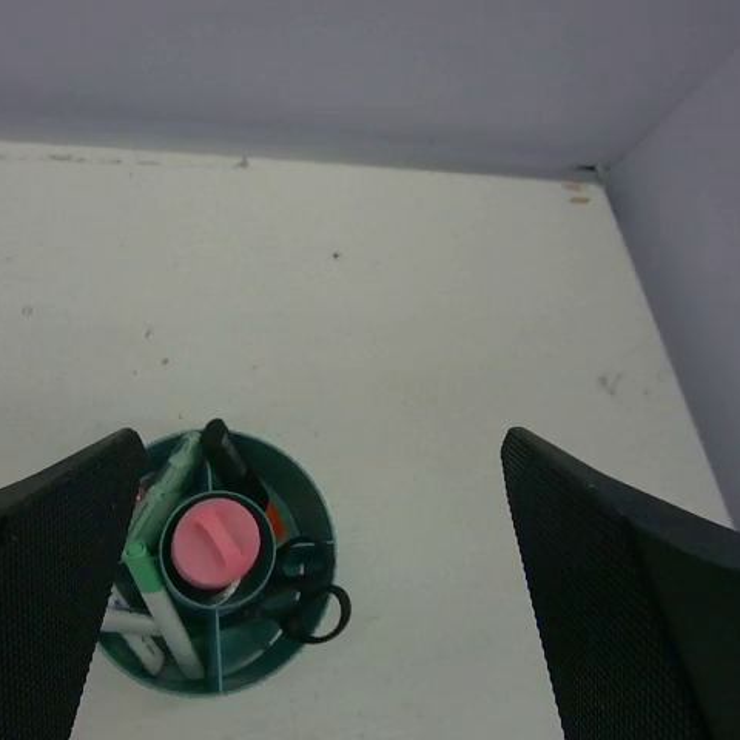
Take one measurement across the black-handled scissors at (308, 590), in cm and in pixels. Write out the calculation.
Actual span ≈ 5.4 cm
Edge pixels: (288, 636), (329, 546)
Span in the image = sqrt((329 - 288)^2 + (636 - 546)^2) = 99 px
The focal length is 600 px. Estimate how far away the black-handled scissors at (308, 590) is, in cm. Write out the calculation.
Distance = focal length * actual span / span in the image = 600 * 5.4 / 99 = 32.7 cm
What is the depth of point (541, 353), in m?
0.601
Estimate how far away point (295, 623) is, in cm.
34.0
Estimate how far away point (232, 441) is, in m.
0.359
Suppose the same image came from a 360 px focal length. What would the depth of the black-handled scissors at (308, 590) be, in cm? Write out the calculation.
Distance = focal length * actual span / span in the image = 360 * 5.4 / 99 = 19.6 cm
